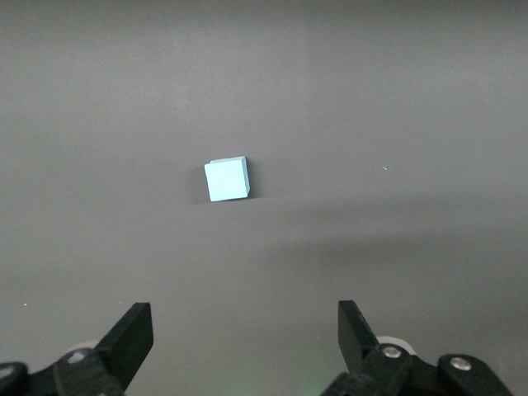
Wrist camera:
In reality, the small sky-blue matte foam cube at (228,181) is 64 mm wide.
